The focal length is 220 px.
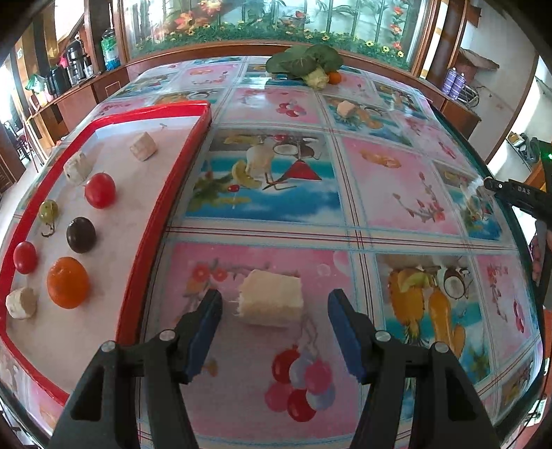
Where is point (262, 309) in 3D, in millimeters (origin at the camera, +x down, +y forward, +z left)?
(43, 104, 7)

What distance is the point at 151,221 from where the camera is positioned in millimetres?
111

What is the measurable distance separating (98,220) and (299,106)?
0.903 feet

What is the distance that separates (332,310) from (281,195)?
9.6 cm

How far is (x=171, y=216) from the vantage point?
0.491 feet

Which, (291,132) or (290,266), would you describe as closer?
(290,266)

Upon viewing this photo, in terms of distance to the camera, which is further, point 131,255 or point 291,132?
point 291,132

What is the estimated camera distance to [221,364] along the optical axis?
9.7 centimetres

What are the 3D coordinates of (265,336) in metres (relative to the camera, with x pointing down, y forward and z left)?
(0.062, 0.109, 0.006)

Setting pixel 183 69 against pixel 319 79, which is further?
pixel 183 69

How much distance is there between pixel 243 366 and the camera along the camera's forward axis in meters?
0.097

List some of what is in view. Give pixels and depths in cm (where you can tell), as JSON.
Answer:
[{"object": "green grape", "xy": [49, 211]}, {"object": "small tomato", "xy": [24, 257]}, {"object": "leafy vegetable", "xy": [305, 61], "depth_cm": 29.3}, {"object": "orange", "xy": [335, 78], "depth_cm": 34.4}, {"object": "pale chunk", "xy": [272, 302], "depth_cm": 10.6}, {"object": "red-rimmed tray", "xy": [170, 178], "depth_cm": 13.2}]

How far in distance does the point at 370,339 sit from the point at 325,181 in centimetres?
13.9

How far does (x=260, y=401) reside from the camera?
8.6 centimetres

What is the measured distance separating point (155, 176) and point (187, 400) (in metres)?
0.176

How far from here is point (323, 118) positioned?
0.252m

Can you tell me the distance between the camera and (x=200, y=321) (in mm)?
81

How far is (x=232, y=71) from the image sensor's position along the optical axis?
361 millimetres
